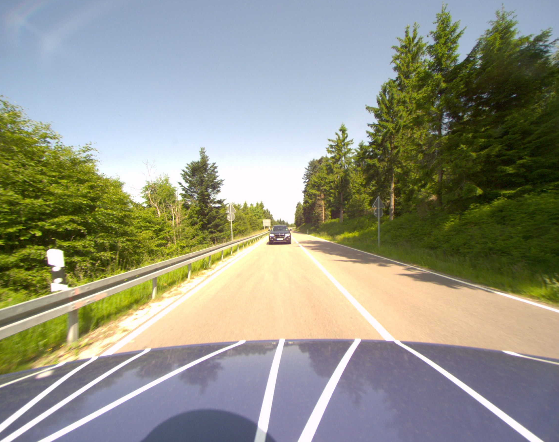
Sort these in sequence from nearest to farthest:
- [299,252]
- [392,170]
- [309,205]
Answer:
[299,252], [392,170], [309,205]

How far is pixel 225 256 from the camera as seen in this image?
1215cm

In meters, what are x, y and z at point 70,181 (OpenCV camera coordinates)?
(-6.81, -1.27, 7.42)

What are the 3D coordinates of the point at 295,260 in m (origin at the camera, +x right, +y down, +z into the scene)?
(0.74, 1.91, 10.64)

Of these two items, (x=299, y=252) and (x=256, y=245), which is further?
(x=256, y=245)

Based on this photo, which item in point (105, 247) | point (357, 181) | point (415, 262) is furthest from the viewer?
point (357, 181)

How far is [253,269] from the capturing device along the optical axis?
893 cm

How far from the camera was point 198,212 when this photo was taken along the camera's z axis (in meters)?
30.8

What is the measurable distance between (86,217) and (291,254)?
368 inches

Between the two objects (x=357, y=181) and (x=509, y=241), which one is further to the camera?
(x=357, y=181)

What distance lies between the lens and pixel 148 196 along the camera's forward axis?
806 inches

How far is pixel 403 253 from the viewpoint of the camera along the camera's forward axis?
483 inches

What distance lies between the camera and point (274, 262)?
10.3 meters

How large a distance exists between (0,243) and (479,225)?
19066 mm

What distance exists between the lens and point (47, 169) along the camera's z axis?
6913 mm

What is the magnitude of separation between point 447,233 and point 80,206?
1602cm

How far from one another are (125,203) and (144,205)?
1489cm

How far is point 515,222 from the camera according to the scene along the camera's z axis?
9164 mm

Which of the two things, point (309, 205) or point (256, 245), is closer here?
point (256, 245)

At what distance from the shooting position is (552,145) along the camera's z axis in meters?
11.0

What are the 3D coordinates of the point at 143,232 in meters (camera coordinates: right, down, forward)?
(-9.84, 0.88, 16.31)

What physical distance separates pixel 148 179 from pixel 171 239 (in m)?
6.13

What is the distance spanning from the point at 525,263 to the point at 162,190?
28009 millimetres
